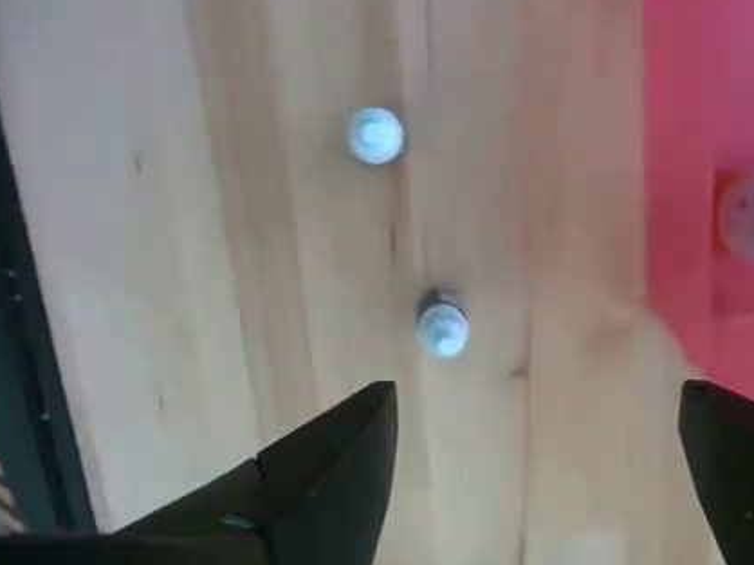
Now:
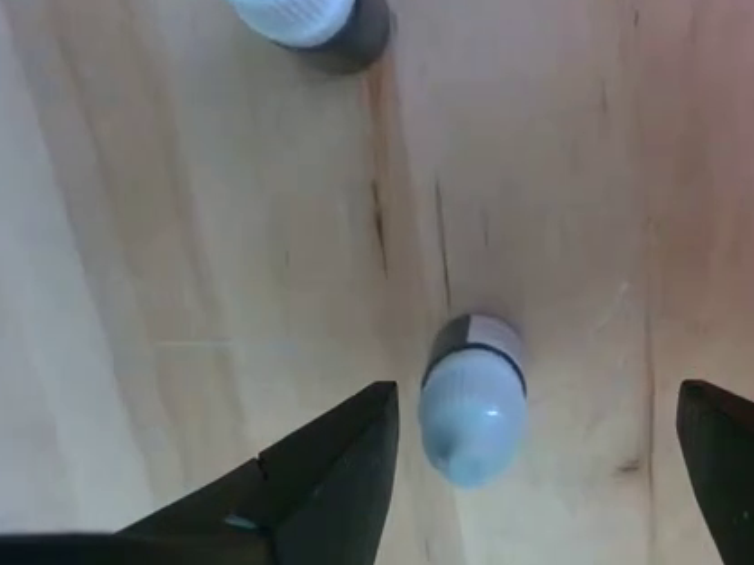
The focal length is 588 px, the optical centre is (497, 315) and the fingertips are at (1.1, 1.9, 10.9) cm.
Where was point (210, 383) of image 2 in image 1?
[292, 320]
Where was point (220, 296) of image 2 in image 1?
[305, 275]
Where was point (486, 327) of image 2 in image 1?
[447, 293]
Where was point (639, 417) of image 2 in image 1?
[522, 343]
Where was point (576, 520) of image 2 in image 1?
[487, 405]
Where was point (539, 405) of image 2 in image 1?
[469, 336]
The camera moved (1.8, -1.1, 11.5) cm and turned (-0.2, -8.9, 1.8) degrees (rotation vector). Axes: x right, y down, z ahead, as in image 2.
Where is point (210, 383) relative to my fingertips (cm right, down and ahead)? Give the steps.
In image 1: (292, 320)
Lens distortion: small
With the camera's turn undone = (292, 320) rotated by (0.2, 8.9, -1.8) degrees = (390, 323)
Disparity in x = 390 − 210 = 180 px
Pixels from centre = 390 − 497 = -107 px
Depth = (focal length × move right − pixels from centre × move ahead) / disparity = (588 × 1.8 − (-107) × 11.5) / 180 = (1058.4 − (-1230.5)) / 180 = 2288.9 / 180 = 12.7 cm
Right of the camera = (x − centre x) × depth / focal length = (210 − 497) × 12.7 / 588 = -6.2 cm
Down from the camera = (y − centre y) × depth / focal length = (383 − 315) × 12.7 / 588 = 1.5 cm
Offset = (right, down, depth) − fingertips = (-6.2, 1.5, 12.7) − (1.1, 1.9, 10.9) = (-7.3, -0.4, 1.8) cm
Between the fingers? no
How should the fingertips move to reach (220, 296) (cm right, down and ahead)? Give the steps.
In image 1: (305, 275)
Lens distortion: small
With the camera's turn undone = (305, 275) rotated by (0.2, 8.9, -1.8) degrees = (401, 279)
Disparity in x = 401 − 220 = 181 px
Pixels from centre = 401 − 497 = -96 px
Depth = (focal length × move right − pixels from centre × move ahead) / disparity = (588 × 1.8 − (-96) × 11.5) / 181 = (1058.4 − (-1104)) / 181 = 2162.4 / 181 = 11.9 cm
Right of the camera = (x − centre x) × depth / focal length = (220 − 497) × 11.9 / 588 = -5.6 cm
Down from the camera = (y − centre y) × depth / focal length = (296 − 315) × 11.9 / 588 = -0.4 cm
Offset = (right, down, depth) − fingertips = (-5.6, -0.4, 11.9) − (1.1, 1.9, 10.9) = (-6.7, -2.3, 1.0) cm
Between the fingers? no
